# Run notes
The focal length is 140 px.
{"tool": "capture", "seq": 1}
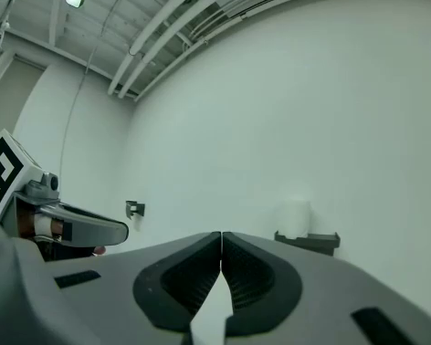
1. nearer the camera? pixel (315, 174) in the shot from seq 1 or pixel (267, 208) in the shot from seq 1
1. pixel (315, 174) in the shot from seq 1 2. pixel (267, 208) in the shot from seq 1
1. pixel (315, 174) in the shot from seq 1
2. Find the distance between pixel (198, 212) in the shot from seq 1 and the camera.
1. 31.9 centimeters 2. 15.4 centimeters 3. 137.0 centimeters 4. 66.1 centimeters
4. 66.1 centimeters
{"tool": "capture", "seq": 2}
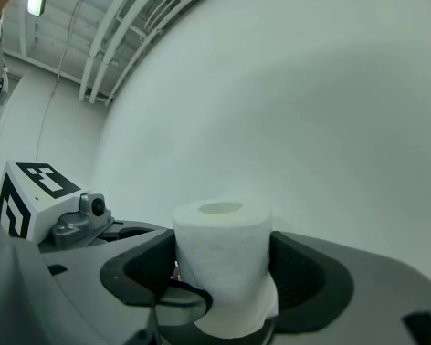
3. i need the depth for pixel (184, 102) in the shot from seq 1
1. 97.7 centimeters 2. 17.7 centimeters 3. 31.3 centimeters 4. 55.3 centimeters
1. 97.7 centimeters
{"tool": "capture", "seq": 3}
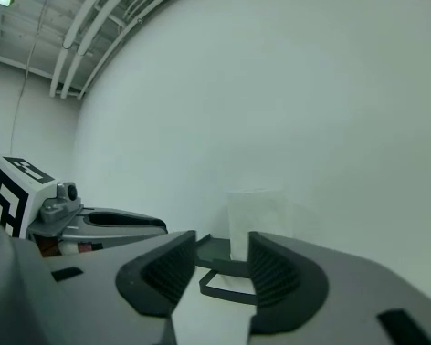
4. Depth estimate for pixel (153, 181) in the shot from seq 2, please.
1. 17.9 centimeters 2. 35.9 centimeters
2. 35.9 centimeters
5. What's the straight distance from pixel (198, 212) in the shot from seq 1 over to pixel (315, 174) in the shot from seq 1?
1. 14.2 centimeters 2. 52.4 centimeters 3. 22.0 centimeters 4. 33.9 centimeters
2. 52.4 centimeters
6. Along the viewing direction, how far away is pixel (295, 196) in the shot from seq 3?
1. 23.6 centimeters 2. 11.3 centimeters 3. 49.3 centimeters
1. 23.6 centimeters
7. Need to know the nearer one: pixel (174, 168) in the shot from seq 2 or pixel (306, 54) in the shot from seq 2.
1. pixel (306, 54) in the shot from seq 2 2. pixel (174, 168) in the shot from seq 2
1. pixel (306, 54) in the shot from seq 2
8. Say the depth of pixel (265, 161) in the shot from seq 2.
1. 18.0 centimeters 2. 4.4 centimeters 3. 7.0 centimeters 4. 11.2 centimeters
1. 18.0 centimeters
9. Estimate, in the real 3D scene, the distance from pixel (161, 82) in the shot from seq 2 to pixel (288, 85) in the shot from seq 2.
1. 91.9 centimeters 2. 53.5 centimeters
2. 53.5 centimeters
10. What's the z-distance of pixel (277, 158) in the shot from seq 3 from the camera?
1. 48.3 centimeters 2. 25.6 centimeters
2. 25.6 centimeters
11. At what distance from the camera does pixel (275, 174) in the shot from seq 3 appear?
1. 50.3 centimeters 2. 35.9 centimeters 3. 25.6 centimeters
3. 25.6 centimeters
